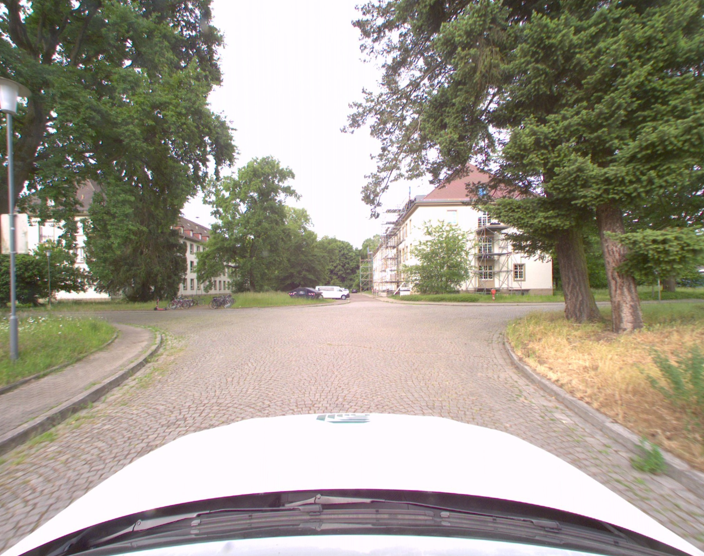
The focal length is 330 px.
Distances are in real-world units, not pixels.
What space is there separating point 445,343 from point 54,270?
3830 centimetres

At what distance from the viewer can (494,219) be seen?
8.57 metres

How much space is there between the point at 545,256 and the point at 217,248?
146ft

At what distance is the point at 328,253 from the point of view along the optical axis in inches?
3126

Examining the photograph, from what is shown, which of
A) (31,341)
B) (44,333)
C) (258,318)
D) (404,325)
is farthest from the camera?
(258,318)

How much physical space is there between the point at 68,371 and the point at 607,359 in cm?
1002

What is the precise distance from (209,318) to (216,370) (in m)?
13.5

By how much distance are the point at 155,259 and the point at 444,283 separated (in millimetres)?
30093

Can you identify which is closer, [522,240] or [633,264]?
[633,264]

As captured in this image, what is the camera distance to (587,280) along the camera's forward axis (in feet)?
30.7

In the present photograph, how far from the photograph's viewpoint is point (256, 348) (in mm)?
8442

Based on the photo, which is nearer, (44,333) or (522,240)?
(44,333)

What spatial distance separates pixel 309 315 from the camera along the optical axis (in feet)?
60.9

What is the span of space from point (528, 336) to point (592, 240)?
91.2 feet

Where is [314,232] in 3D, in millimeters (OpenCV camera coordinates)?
(-8798, -10356, 75720)

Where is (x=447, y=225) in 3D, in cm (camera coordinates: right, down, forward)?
(1041, -566, 3675)

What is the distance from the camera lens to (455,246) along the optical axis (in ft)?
125

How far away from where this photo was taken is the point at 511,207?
8189 mm

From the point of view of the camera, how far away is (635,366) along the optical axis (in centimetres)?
477

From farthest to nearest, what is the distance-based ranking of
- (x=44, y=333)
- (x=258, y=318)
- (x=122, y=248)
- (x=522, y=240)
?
1. (x=258, y=318)
2. (x=122, y=248)
3. (x=522, y=240)
4. (x=44, y=333)

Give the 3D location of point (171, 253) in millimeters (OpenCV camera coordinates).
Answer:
(-19288, -2558, 34345)

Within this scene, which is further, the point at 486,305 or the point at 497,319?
the point at 486,305

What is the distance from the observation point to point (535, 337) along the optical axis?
7845 millimetres
